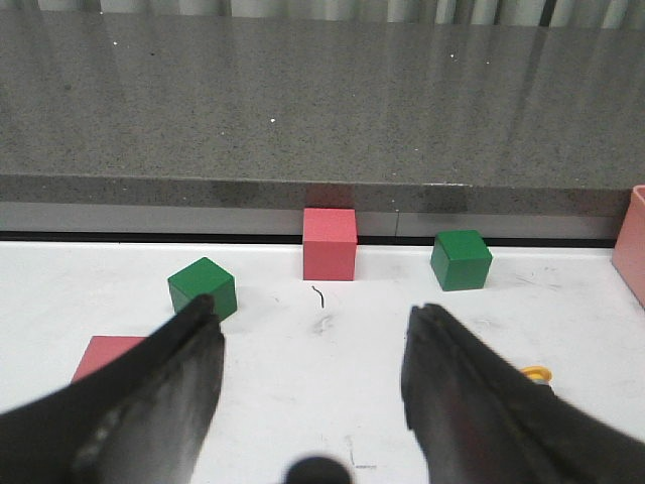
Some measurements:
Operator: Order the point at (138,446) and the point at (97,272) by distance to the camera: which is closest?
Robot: point at (138,446)
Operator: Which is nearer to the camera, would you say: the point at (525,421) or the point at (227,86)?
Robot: point at (525,421)
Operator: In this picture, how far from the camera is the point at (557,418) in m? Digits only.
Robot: 0.072
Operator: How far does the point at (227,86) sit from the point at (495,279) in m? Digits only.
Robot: 0.487
